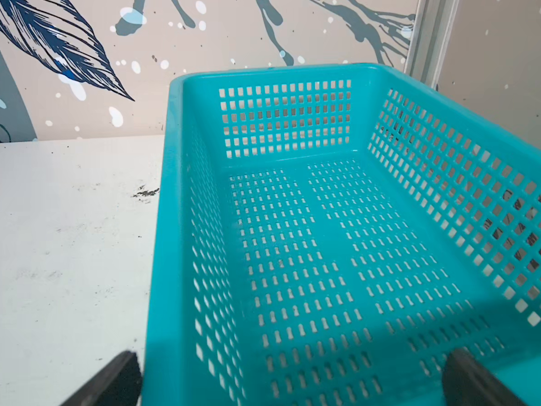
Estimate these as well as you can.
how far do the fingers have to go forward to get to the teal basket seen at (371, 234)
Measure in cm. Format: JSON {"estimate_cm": 17.9}
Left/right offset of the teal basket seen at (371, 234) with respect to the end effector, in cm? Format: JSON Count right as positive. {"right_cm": 7.7}
